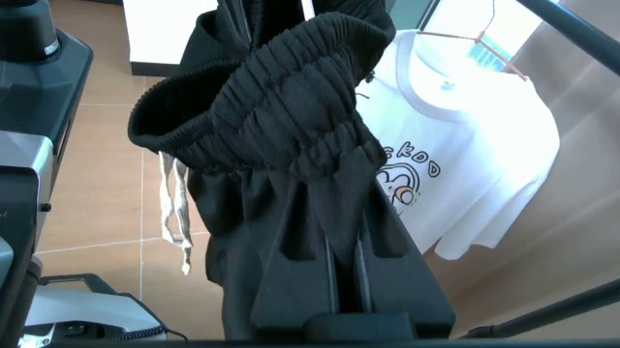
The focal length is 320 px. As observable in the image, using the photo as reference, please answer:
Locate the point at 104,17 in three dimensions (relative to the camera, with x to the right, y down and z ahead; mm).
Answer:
(-1423, -1096, 2158)

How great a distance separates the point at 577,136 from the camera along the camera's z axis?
1.883ft

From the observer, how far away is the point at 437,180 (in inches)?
27.55

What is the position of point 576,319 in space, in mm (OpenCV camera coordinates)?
(507, 274, 578)

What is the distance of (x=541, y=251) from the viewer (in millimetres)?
667

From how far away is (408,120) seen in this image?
66.1 centimetres

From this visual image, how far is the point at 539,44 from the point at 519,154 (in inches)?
9.09

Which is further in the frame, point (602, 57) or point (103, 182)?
point (103, 182)

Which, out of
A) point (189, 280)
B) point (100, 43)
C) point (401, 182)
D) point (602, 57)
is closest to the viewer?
point (602, 57)

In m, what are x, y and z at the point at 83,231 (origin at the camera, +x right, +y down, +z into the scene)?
(-0.888, 0.230, 1.227)

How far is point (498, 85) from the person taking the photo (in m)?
0.55

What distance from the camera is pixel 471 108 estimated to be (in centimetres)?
58.2

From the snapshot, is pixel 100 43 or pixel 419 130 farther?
pixel 100 43

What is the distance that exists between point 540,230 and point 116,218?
145.1 centimetres

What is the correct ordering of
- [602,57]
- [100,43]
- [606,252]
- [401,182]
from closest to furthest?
[602,57], [606,252], [401,182], [100,43]

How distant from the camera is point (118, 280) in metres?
1.16

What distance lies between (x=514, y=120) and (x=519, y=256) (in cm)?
35.3

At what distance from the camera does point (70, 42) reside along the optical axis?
18.82 inches

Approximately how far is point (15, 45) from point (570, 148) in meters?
0.92

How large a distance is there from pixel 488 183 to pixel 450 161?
0.08m

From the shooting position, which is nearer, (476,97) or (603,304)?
(603,304)

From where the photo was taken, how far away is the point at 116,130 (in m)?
1.58

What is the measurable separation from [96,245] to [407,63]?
50.74 inches
